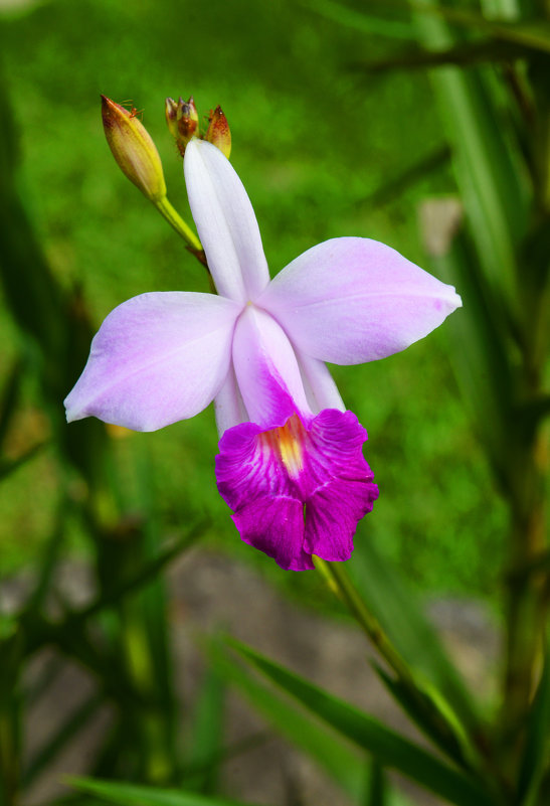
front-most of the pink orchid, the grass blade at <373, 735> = The pink orchid.
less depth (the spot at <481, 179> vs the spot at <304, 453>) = The spot at <304, 453>.
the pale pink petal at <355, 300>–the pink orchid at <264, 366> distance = 2.0 cm.
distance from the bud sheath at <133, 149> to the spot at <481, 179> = 16.1 cm.
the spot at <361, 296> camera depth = 23.1 cm.
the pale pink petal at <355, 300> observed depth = 23.2 cm.
